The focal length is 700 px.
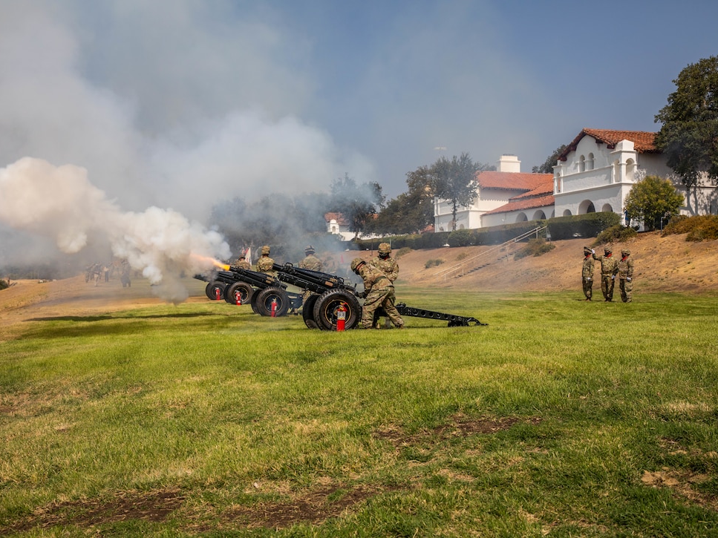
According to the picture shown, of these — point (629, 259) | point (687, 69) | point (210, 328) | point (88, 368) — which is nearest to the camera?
point (88, 368)

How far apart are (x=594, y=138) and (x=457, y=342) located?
4067 cm

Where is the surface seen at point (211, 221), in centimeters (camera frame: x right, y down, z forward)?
(-599, -194, 2832)

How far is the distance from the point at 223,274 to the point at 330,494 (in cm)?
1967

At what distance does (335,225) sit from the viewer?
170 ft

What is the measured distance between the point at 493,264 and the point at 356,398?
126 feet

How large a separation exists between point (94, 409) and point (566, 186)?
47637 millimetres

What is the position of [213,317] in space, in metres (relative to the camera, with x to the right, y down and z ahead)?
(-4.08, 1.35, 19.46)

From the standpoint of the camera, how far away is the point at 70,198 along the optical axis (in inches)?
723

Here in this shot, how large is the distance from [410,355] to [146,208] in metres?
13.9

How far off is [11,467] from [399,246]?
55.5 meters

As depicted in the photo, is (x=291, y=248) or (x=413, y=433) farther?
(x=291, y=248)

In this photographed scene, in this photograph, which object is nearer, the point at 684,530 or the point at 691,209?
the point at 684,530

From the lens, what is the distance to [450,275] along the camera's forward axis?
1773 inches

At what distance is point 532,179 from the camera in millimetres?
70418

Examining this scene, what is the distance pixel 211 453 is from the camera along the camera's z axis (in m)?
5.85

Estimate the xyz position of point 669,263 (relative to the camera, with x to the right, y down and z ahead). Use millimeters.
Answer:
(14577, -279, 32774)

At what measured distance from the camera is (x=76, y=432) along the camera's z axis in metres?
6.88

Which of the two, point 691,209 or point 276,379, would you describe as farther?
point 691,209

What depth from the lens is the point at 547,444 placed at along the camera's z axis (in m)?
5.52

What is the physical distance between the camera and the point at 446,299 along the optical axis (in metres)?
26.1

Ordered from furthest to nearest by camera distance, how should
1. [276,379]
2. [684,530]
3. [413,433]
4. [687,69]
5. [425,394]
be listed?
[687,69]
[276,379]
[425,394]
[413,433]
[684,530]

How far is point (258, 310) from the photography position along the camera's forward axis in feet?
64.8
